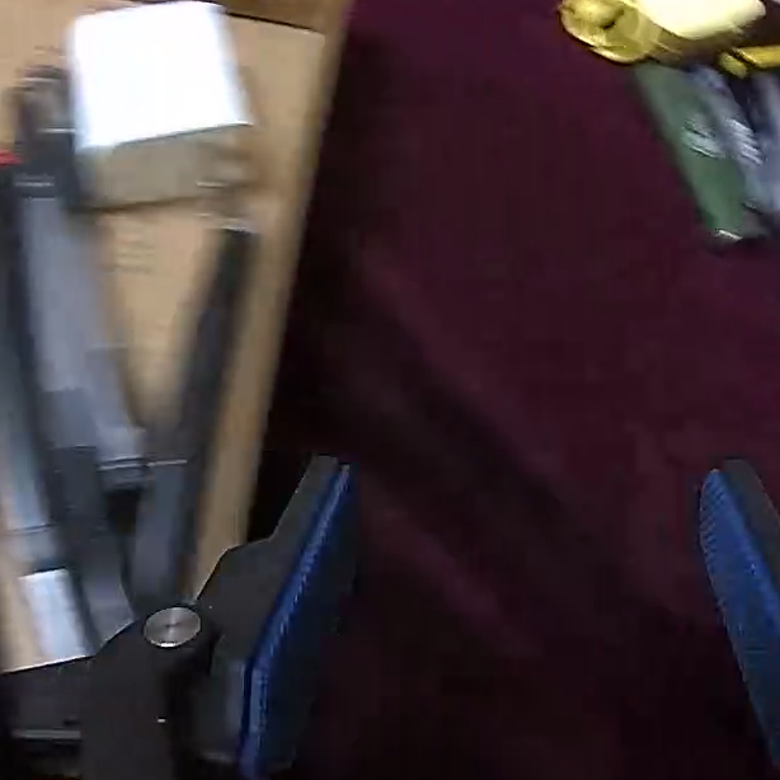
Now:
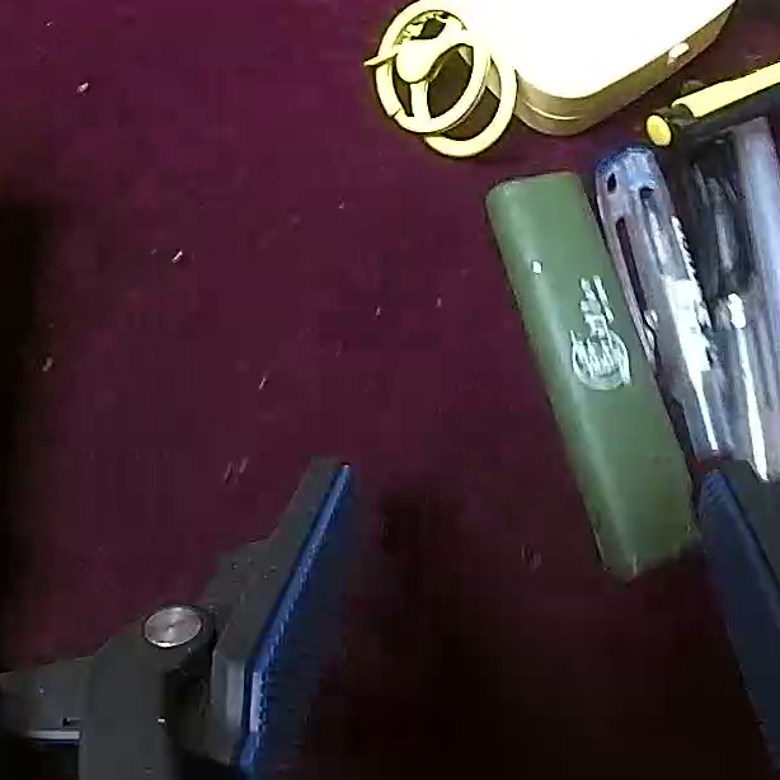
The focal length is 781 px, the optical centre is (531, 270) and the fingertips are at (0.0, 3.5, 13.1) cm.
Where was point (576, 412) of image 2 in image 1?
[693, 163]
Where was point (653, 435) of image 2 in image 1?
[732, 180]
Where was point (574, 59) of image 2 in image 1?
[680, 18]
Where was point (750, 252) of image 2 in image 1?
[772, 129]
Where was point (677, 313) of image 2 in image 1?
[739, 138]
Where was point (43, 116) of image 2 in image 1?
[362, 5]
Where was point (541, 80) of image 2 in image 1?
[664, 24]
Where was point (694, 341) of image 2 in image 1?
[748, 151]
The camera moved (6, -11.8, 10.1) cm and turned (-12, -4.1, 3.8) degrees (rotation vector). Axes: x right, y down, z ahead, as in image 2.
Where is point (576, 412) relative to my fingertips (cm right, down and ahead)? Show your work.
Same point in image 1: (693, 163)
Lens distortion: small
Corrected for the turn = (693, 163) rotated by (12, 4.1, -3.8) degrees = (749, -28)
Shift in y = -28 - 412 = -440 px
Pixels from centre = -28 - 270 = -298 px
Depth = (focal length · move down - pixels from centre · move ahead) / shift = (781 · (-11.8) - (-298) · 10.1) / (-440) = (-9215.8 - (-3009.8)) / (-440) = -6206 / (-440) = 14.1 cm
Right of the camera = (x - centre x) · depth / focal length = (576 - 531) · 14.1 / 781 = 0.8 cm
Down from the camera = (y - centre y) · depth / focal length = (412 - 270) · 14.1 / 781 = 2.6 cm
From the fingertips = (right, down, depth) - fingertips = (0.8, 2.6, 14.1) - (0.0, 3.5, 13.1) = (0.8, -0.9, 1.0) cm
Would the fingertips close on that exact spot? maybe
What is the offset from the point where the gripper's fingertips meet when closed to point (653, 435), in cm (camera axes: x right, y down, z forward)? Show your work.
Same point in image 1: (732, 180)
Lens distortion: small
Corrected for the turn = (732, 180) rotated by (12, 4.1, -3.8) degrees = (792, -13)
Shift in y = -13 - 435 = -448 px
Pixels from centre = -13 - 270 = -283 px
Depth = (focal length · move down - pixels from centre · move ahead) / shift = (781 · (-11.8) - (-283) · 10.1) / (-448) = (-9215.8 - (-2858.3)) / (-448) = -6357.5 / (-448) = 14.2 cm
Right of the camera = (x - centre x) · depth / focal length = (653 - 531) · 14.2 / 781 = 2.2 cm
Down from the camera = (y - centre y) · depth / focal length = (435 - 270) · 14.2 / 781 = 3.0 cm
From the fingertips = (right, down, depth) - fingertips = (2.2, 3.0, 14.2) - (0.0, 3.5, 13.1) = (2.2, -0.5, 1.1) cm
Would the fingertips close on that exact spot? maybe
